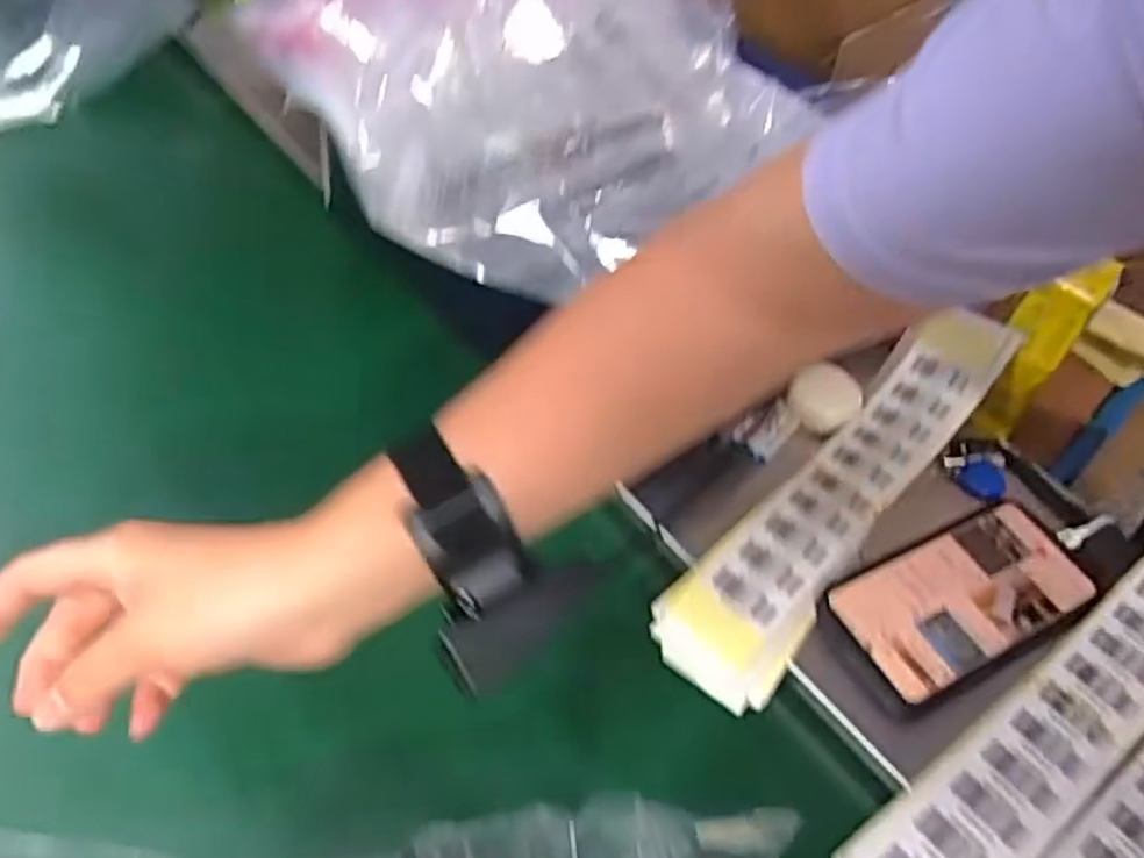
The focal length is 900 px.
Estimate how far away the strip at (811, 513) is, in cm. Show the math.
Edge pixels: (966, 310), (698, 689)
Real span across the line of sight ≈ 28.9 cm
Apparent span = √((966 − 698)² + (689 − 310)²) = 464 px
Distance from the camera = focal length × real span ÷ apparent span = 900 × 28.9 ÷ 464 = 56.1 cm
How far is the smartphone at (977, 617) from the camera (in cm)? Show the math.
Edge pixels: (866, 658), (1053, 538)
Real span across the line of sight ≈ 12.8 cm
Apparent span = √((1053 − 866)² + (658 − 538)²) = 222 px
Distance from the camera = focal length × real span ÷ apparent span = 900 × 12.8 ÷ 222 = 51.9 cm
